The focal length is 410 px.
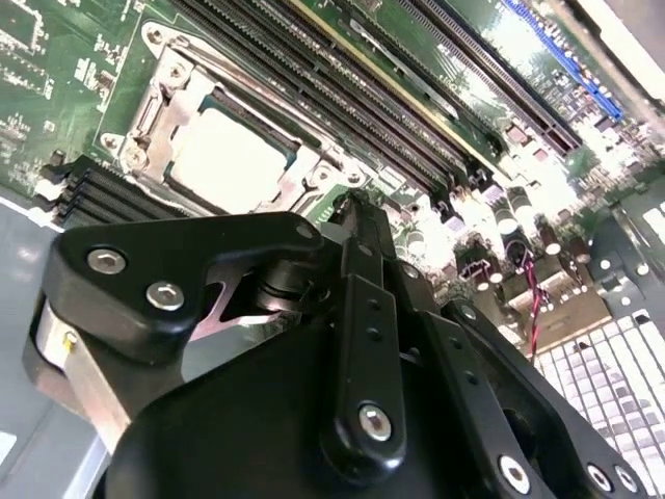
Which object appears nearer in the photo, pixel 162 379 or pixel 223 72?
pixel 162 379

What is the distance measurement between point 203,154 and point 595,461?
16.4cm

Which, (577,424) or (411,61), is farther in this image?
(411,61)

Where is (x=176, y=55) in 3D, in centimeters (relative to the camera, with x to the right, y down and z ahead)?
(-5.7, -7.1, 15.1)

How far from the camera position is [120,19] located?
5.88 inches

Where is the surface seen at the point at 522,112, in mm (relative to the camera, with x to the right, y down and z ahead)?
(69, -48, 148)

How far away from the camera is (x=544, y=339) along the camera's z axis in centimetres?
19.7

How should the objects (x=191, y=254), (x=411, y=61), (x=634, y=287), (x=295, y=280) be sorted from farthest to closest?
(x=634, y=287)
(x=411, y=61)
(x=295, y=280)
(x=191, y=254)

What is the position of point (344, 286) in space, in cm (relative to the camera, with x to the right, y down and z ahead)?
(0.3, 0.9, 9.8)

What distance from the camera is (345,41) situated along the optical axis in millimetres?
144

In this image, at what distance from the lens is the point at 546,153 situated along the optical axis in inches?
6.58

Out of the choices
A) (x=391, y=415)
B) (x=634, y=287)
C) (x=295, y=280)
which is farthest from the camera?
(x=634, y=287)

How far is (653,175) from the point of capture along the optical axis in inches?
6.65

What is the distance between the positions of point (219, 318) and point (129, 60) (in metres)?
0.118

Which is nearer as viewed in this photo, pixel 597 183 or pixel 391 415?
pixel 391 415

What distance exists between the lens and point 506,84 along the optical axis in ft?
0.468

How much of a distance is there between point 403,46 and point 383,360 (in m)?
0.115

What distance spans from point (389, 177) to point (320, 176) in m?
0.030

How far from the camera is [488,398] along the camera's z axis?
81 millimetres

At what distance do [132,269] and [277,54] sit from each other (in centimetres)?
10.6

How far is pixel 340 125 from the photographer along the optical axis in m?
0.166

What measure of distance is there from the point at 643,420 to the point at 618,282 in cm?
5.6

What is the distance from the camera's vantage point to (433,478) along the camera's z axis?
0.222 ft
